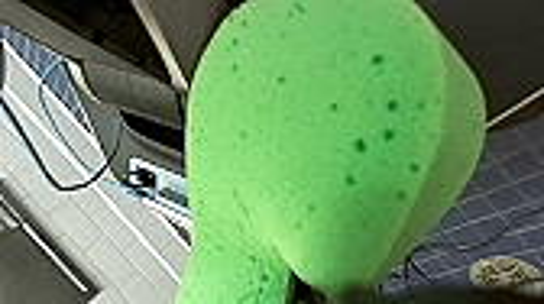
Query: What distance is point (43, 17) from the camera at?
Result: approx. 5.9 inches
Query: I'd like the distance from the camera to point (163, 130).
Result: approx. 14.8 inches
Query: How far are point (43, 17) and point (163, 130) from each other?
Result: approx. 9.1 inches
Query: Measure how much further back point (493, 276) is relative to point (170, 195).
Result: approx. 9.7 inches
